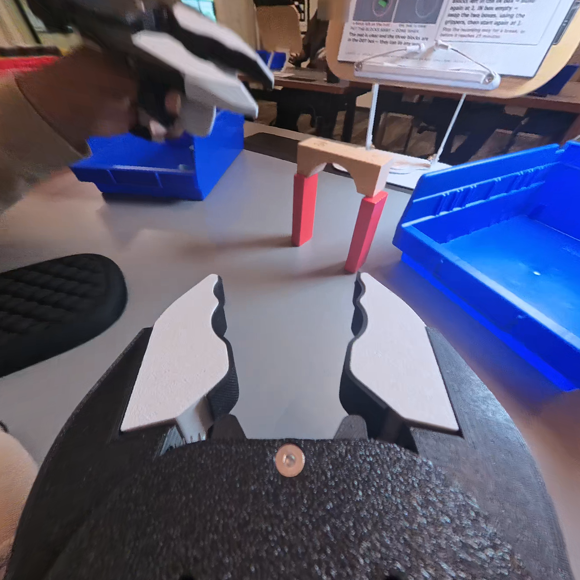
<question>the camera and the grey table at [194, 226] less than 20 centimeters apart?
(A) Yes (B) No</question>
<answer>(B)</answer>
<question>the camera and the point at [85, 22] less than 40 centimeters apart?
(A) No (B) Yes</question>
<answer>(B)</answer>
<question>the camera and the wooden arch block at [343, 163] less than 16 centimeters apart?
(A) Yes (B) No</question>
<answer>(B)</answer>
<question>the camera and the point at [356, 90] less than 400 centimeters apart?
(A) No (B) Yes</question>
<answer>(B)</answer>
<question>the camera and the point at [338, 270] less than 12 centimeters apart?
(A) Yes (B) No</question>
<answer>(B)</answer>
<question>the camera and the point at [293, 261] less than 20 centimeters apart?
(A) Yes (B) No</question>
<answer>(B)</answer>
